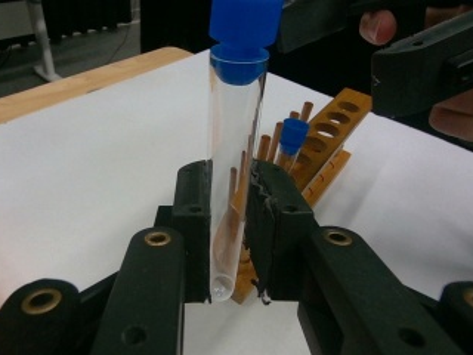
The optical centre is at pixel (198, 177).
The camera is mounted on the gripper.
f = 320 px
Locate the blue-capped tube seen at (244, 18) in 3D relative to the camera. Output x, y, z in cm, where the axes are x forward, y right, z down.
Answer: (6.0, 0.9, -3.0)
